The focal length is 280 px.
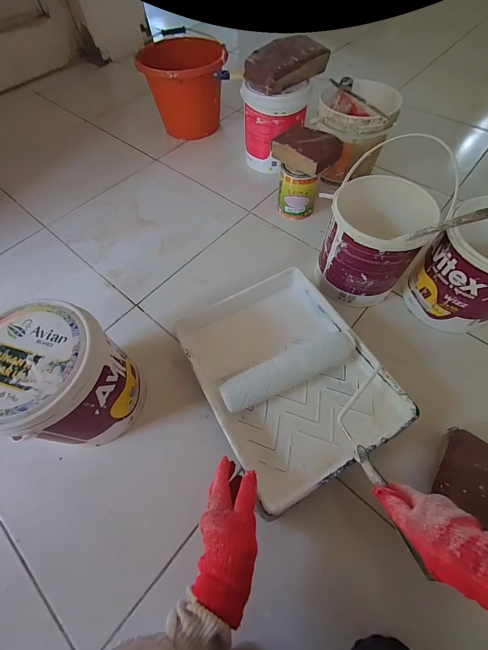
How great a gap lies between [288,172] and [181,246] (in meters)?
0.317

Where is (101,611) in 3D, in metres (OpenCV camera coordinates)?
(-0.224, 0.449, 0.438)

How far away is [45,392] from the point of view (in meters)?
0.334

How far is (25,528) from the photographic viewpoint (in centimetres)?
44.5

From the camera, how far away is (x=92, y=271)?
0.693 meters

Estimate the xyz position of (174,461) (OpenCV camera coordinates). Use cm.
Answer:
(-13.1, 25.8, 52.7)

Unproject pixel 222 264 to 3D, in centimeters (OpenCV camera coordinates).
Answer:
(-5.3, -15.1, 69.8)

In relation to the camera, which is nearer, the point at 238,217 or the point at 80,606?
the point at 80,606

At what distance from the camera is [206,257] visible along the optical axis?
701 millimetres

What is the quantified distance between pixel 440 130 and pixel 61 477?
67.65 inches

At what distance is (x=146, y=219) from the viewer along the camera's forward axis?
0.776 meters

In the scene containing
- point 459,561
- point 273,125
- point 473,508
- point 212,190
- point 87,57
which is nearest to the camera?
point 459,561

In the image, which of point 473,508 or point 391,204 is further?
point 391,204

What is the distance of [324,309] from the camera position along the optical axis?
551 mm

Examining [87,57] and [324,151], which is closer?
[324,151]

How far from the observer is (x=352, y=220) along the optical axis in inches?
23.94

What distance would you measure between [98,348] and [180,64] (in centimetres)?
95.2

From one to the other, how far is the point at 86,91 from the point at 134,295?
1200mm

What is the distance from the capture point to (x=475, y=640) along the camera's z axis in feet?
1.199

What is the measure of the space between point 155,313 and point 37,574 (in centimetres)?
46.5

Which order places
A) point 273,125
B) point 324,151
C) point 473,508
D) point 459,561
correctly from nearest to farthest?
point 459,561 → point 473,508 → point 324,151 → point 273,125

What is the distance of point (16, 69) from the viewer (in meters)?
1.203

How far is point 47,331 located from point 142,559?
41.5cm
